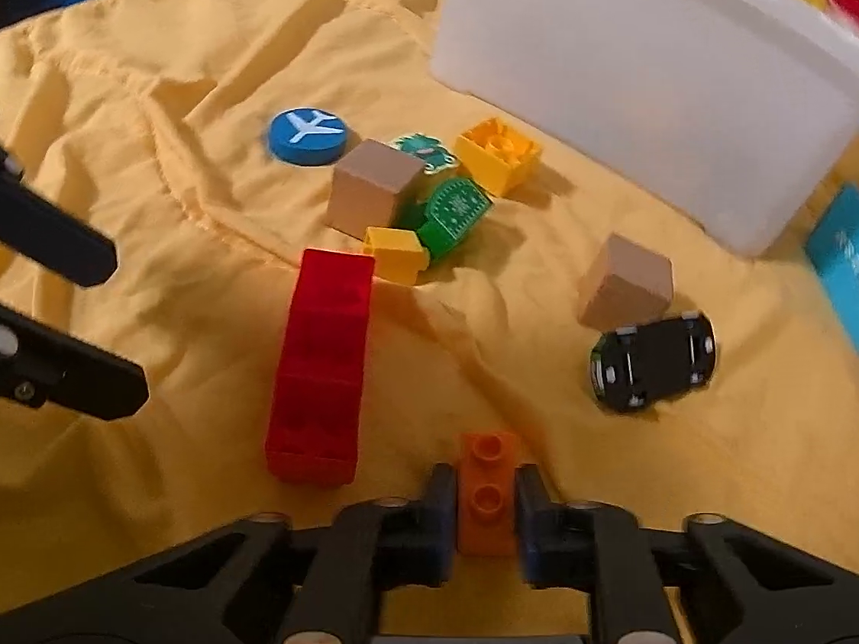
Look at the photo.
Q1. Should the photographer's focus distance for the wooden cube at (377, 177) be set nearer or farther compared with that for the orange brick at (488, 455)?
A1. farther

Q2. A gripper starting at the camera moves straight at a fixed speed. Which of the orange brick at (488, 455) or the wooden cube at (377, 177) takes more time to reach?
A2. the wooden cube

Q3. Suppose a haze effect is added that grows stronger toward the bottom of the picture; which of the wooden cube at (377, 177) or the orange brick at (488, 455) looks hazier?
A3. the orange brick

